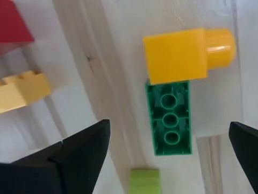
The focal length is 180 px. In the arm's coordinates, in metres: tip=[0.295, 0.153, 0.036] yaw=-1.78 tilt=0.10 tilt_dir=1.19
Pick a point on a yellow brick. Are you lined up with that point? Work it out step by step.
Yellow brick: pixel (189, 52)
Going straight down, the gripper lands at: (171, 110)
Gap right in the image ≈ 0.009 m
Gap up in the image ≈ 0.043 m
Image right, in the arm's axes = (cos(yaw), sin(yaw)) = (cos(-1.78), sin(-1.78)) = (-0.208, -0.978)
Image up, in the arm's axes = (-sin(yaw), cos(yaw)) = (0.978, -0.208)
Move = gap right × image right + gap up × image up = 0.009 × (-0.208, -0.978) + 0.043 × (0.978, -0.208) = (0.040, -0.018) m
Goal = tip + move = (0.295, 0.153) + (0.040, -0.018) = (0.335, 0.135) m
Distance to move = √(0.040² + (-0.018)²) = 0.044 m
Lined up (within 0.02 m)? 0.044 ≥ 0.02, so no
